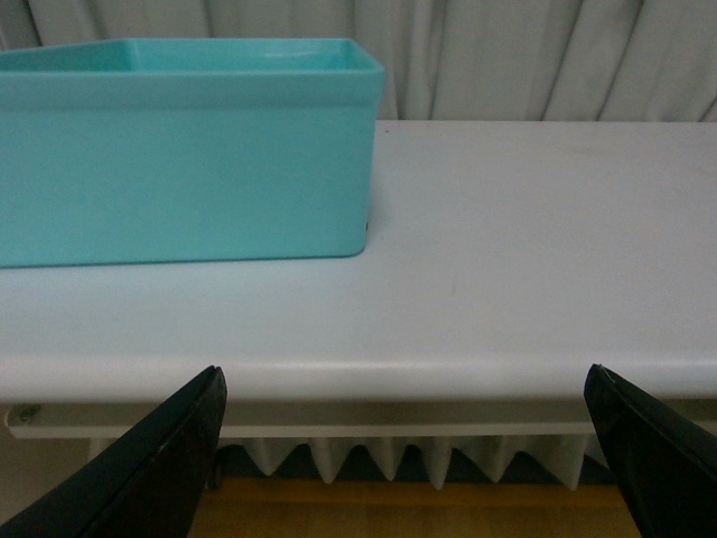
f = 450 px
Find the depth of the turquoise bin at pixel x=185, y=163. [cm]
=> 25.2 cm
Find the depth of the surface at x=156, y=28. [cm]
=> 54.8 cm
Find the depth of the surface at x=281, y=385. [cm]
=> 22.1 cm
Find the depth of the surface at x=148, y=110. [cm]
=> 23.3 cm
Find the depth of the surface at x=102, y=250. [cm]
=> 28.0 cm
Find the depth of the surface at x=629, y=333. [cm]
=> 24.7 cm
